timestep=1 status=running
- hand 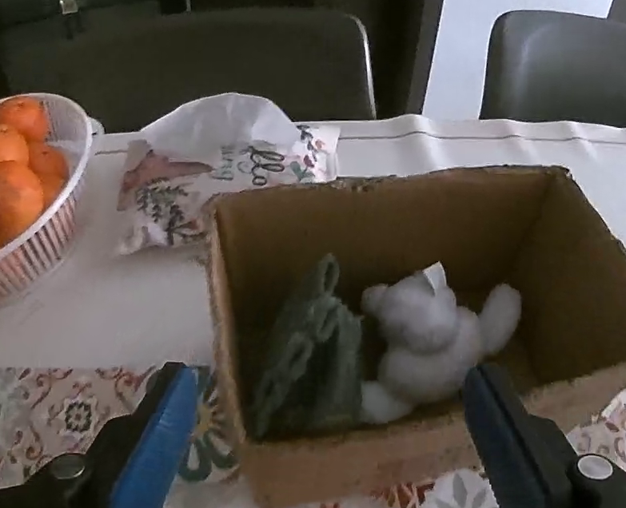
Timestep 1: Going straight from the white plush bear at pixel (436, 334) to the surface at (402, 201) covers 3.4 in.
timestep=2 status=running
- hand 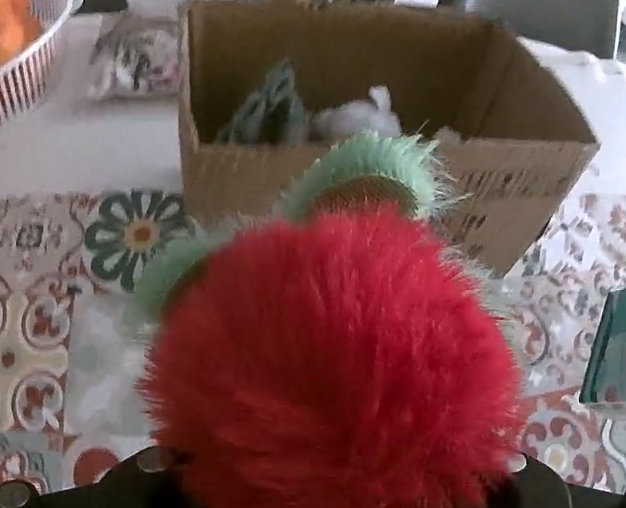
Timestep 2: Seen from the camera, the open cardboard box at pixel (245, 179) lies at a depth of 8.4 in.
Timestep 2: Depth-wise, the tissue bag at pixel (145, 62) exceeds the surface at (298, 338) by 13.2 in.
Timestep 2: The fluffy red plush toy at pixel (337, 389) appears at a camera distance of 2.6 in.
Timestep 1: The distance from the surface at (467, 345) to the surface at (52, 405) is 12.5 in.
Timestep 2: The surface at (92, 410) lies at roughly 10.9 in from the camera.
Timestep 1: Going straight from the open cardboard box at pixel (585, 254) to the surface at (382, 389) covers 6.4 in.
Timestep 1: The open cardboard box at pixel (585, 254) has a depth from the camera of 11.2 in.
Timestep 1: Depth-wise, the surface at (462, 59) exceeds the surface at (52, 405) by 41.7 in.
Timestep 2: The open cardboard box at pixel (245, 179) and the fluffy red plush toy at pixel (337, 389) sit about 6.3 in from each other.
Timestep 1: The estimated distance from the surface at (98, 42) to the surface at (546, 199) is 19.3 in.
